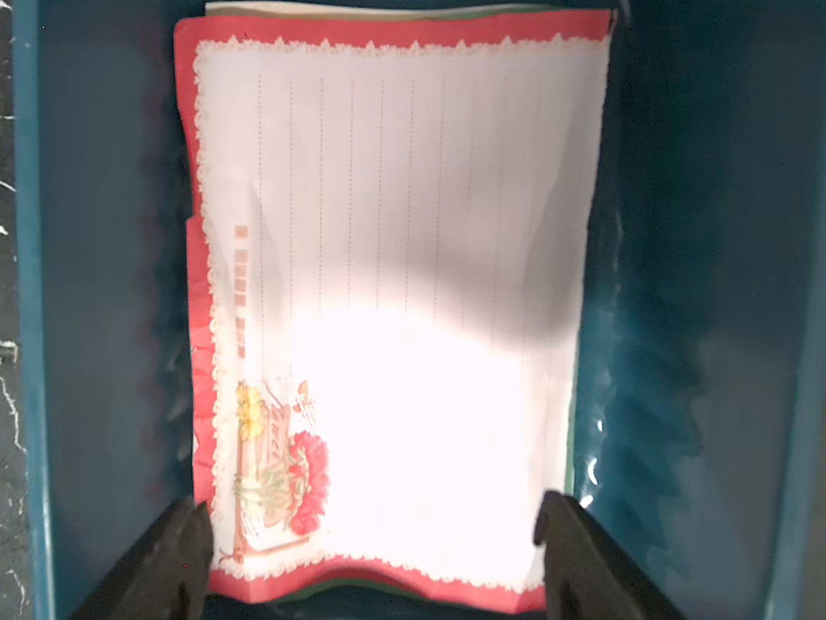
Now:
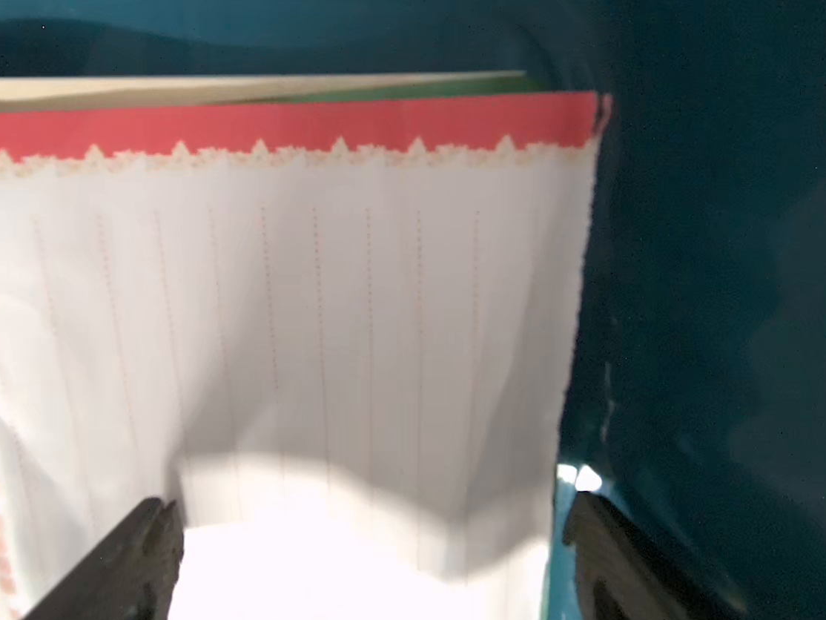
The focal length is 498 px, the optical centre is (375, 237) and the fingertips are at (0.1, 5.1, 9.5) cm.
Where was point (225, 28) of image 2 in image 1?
out of view
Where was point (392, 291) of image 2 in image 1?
[486, 127]
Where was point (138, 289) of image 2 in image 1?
[342, 125]
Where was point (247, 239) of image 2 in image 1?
[407, 96]
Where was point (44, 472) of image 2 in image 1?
[269, 232]
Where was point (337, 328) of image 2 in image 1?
[451, 151]
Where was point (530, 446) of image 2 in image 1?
[568, 239]
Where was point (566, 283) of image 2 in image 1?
[592, 125]
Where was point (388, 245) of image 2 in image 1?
[492, 100]
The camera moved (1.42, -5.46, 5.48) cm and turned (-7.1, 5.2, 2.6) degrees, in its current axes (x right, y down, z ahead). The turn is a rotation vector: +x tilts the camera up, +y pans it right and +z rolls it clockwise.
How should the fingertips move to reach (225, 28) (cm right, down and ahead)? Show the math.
Match in image 1: out of view, so can't triangulate
Depth by eye ~ 8.4 cm
Right of the camera ~ -2.5 cm
Down from the camera ~ -3.3 cm
From the fingertips = (right, down, depth) - fingertips = (-2.5, -3.3, 8.4) - (0.1, 5.1, 9.5) = (-2.6, -8.4, -1.1) cm
Would the fingertips close on that exact spot? no
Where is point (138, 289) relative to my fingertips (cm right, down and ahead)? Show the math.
Match in image 1: (342, 125)
Lens distortion: small
With the camera's turn undone = (342, 125) rotated by (7.1, -5.2, -2.6) degrees = (287, 59)
Disparity in y = 59 - 289 = -230 px
Pixels from centre = 59 - 237 = -178 px
Depth = (focal length * move down - pixels from centre * move ahead) / disparity = (498 * (-5.46) - (-178) * 5.48) / (-230) = (-2719.08 - (-975.44)) / (-230) = -1743.64 / (-230) = 7.6 cm
Right of the camera = (x - centre x) * depth / focal length = (138 - 375) * 7.6 / 498 = -3.6 cm
Down from the camera = (y - centre y) * depth / focal length = (289 - 237) * 7.6 / 498 = 0.8 cm
From the fingertips = (right, down, depth) - fingertips = (-3.6, 0.8, 7.6) - (0.1, 5.1, 9.5) = (-3.7, -4.3, -1.9) cm
Would the fingertips close on that exact spot? no
